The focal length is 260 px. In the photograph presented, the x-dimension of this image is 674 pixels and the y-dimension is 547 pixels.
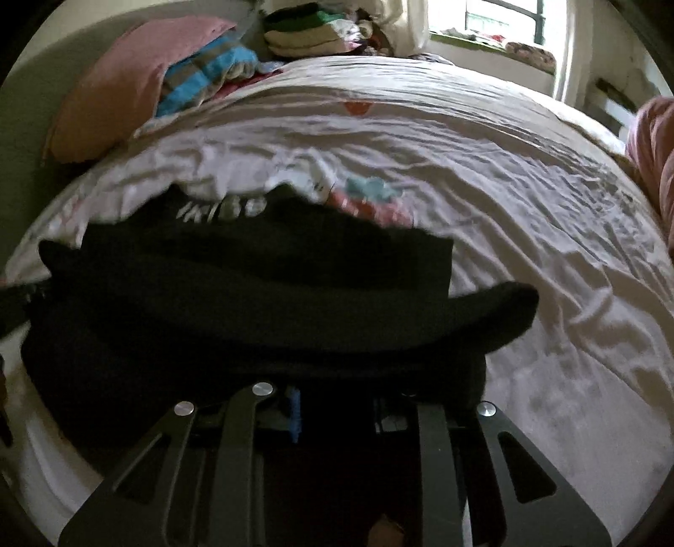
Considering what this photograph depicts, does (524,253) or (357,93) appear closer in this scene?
(524,253)

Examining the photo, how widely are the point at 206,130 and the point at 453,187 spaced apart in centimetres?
41.2

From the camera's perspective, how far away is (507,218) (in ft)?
0.588

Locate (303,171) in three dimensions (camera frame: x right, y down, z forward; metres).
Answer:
(-0.033, -0.111, 0.254)

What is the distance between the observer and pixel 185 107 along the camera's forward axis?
43.9 cm

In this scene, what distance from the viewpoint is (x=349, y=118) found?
1.051ft

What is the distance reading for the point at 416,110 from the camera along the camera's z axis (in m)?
0.313

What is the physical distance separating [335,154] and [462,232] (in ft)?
0.544

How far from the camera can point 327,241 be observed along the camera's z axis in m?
0.176

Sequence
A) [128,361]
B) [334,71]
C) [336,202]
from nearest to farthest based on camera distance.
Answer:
[128,361] < [336,202] < [334,71]

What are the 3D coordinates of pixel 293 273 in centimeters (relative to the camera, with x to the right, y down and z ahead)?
(-2.6, -0.2, 16.1)

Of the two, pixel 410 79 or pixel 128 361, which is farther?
pixel 410 79

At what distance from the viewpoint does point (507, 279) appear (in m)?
0.154

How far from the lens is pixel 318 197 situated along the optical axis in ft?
0.720

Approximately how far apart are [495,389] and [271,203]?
21.5cm

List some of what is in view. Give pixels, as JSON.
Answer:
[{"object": "pink blanket", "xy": [657, 152]}]

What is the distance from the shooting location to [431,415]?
0.069 metres

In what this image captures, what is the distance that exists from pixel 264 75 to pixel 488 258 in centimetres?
98.7
